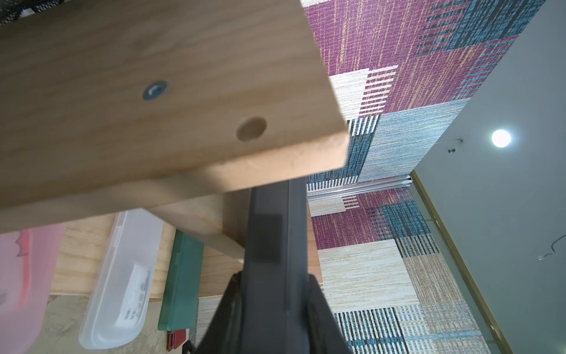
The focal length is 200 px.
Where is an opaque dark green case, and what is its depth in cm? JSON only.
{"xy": [177, 315], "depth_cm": 32.5}
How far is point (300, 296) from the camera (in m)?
0.074
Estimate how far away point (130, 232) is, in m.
0.269
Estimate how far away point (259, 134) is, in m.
0.053
